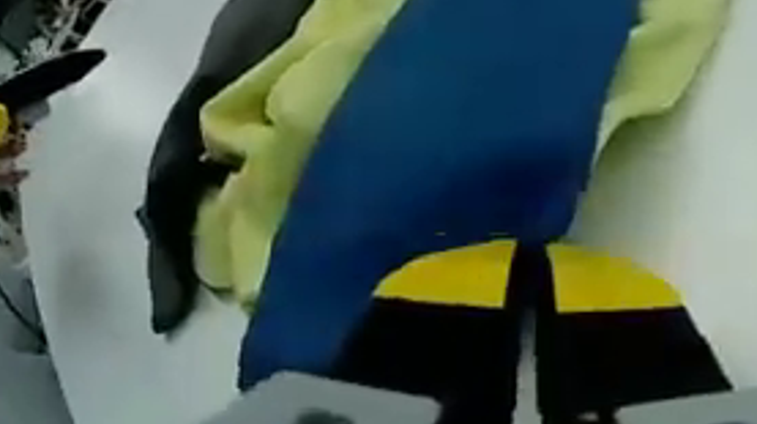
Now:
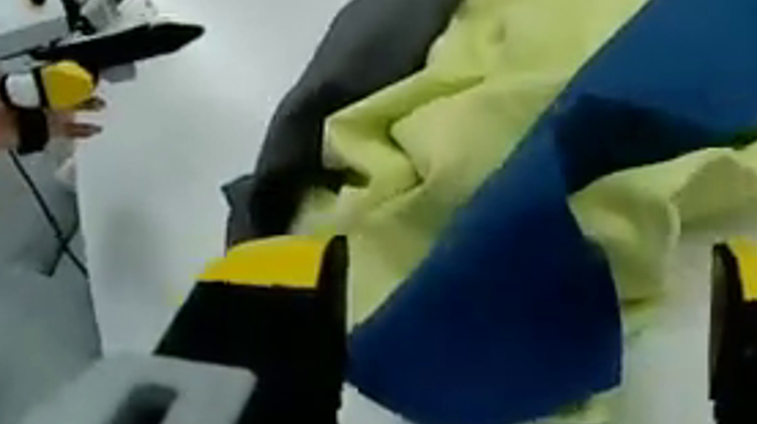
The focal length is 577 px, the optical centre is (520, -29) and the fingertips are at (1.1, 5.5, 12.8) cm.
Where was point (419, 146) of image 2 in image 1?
[280, 111]
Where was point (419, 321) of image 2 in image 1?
[289, 287]
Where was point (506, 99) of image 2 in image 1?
[354, 42]
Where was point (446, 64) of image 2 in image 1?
[309, 32]
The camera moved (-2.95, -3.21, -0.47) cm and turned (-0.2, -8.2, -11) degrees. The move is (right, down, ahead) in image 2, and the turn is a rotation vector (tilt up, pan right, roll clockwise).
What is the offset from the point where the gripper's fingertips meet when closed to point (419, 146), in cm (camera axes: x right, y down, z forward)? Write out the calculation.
In image 1: (280, 111)
Lens distortion: large, but it mostly cancels out here
Without the rotation = (280, 111) rotated by (0.2, 8.2, 11) degrees = (351, 64)
Shift in y = 64 - 146 = -82 px
Pixels from centre = 64 - (-29) = 93 px
Depth = (focal length · move down - pixels from centre · move ahead) / shift = (577 · (-3.21) - 93 · (-0.47)) / (-82) = (-1852.17 - (-43.71)) / (-82) = -1808.46 / (-82) = 22.1 cm
Right of the camera ≈ -4.0 cm
Down from the camera ≈ 7.0 cm
Offset = (right, down, depth) - fingertips = (-4.0, 7.0, 22.1) - (1.1, 5.5, 12.8) = (-5.1, 1.5, 9.3) cm
Would closing now pinch that exact spot? no
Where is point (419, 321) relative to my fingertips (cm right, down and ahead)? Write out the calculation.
In image 1: (289, 287)
Lens distortion: too large to triangulate
Estimated depth ≈ 13.7 cm
Right of the camera ≈ -2.8 cm
Down from the camera ≈ 9.7 cm
Offset = (right, down, depth) - fingertips = (-2.8, 9.7, 13.7) - (1.1, 5.5, 12.8) = (-3.9, 4.2, 0.9) cm
Would closing now pinch that exact spot? no
